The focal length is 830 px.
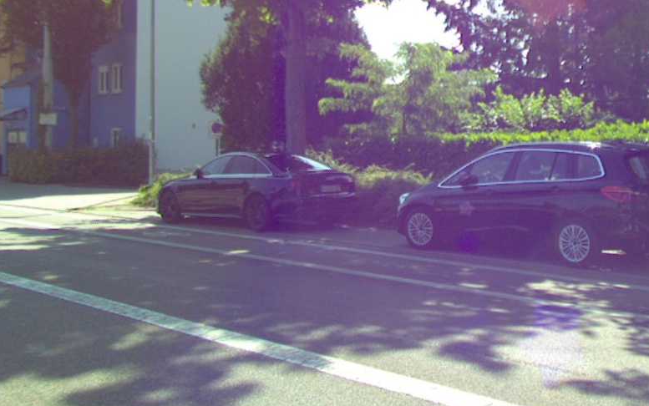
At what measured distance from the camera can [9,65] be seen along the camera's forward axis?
46020mm

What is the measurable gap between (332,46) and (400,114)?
2.90m

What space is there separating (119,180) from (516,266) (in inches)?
1040

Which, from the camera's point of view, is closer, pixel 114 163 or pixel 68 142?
pixel 114 163

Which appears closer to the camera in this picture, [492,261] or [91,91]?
[492,261]

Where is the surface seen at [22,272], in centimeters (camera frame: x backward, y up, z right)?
(-1022, -73, -336)

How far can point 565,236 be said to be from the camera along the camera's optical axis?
10566 mm

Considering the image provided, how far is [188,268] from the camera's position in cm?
1055

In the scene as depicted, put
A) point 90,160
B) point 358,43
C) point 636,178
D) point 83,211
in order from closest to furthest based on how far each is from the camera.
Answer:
point 636,178 < point 83,211 < point 358,43 < point 90,160

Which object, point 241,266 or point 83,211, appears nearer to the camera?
point 241,266

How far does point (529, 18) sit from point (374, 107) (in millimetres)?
13243

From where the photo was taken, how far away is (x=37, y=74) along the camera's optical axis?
3902cm

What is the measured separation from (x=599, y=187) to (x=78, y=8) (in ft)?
86.2

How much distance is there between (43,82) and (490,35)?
19.6 m

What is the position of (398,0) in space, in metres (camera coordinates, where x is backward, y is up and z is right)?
(-20.66, 4.95, 1.87)

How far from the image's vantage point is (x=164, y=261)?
11.2m

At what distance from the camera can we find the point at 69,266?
10433mm

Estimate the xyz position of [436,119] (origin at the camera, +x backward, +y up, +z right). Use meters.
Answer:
(-23.67, 2.31, 3.25)

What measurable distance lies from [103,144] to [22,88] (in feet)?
13.3

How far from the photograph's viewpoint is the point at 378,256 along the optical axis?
12014 millimetres

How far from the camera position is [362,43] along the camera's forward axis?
86.7 feet

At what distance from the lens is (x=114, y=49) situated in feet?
122

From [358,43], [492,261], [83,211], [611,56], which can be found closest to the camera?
[492,261]
